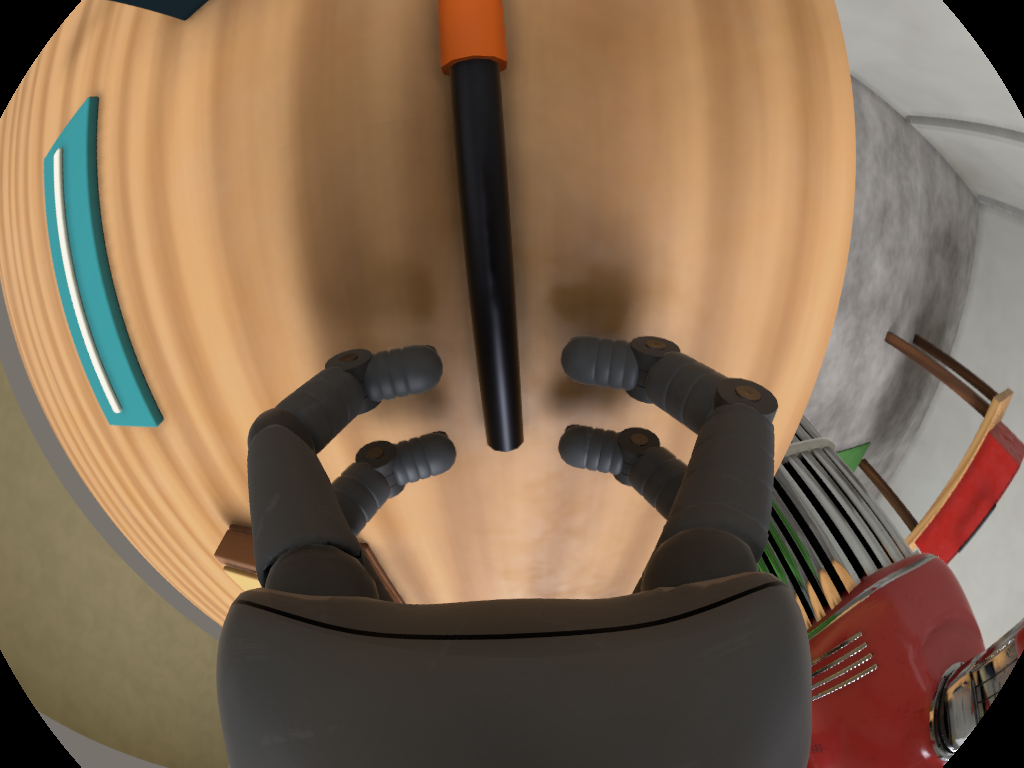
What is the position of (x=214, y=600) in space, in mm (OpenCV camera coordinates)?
(-454, 330, 316)

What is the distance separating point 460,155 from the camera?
0.087 m

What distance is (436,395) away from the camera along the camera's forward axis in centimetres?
14.3

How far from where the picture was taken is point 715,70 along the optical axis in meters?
0.076

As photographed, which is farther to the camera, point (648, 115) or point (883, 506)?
point (883, 506)

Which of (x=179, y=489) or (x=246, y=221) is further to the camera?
(x=179, y=489)

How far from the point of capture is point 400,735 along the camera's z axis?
1.7 centimetres

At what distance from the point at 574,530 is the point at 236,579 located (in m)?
0.250

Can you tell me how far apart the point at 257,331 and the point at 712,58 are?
0.716ft

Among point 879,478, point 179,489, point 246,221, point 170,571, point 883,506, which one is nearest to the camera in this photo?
point 246,221

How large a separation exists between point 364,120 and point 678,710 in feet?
0.499

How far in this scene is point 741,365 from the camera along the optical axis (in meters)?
0.140

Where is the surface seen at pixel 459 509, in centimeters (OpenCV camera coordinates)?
(-2.9, 6.8, 18.0)

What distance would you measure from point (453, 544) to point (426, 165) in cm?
19.9

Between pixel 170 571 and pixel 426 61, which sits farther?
pixel 170 571

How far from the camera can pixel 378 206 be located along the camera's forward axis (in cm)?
10.4

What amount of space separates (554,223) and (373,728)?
0.128 meters

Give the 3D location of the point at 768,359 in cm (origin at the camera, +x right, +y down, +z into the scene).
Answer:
(12.6, -1.2, 13.9)

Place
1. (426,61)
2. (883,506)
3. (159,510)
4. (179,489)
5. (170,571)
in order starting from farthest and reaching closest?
(883,506) > (170,571) > (159,510) > (179,489) > (426,61)

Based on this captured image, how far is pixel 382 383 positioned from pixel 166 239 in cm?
14.2

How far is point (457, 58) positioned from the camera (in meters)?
0.067

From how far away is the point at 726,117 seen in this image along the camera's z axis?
86mm

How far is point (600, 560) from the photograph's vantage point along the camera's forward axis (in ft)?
0.701
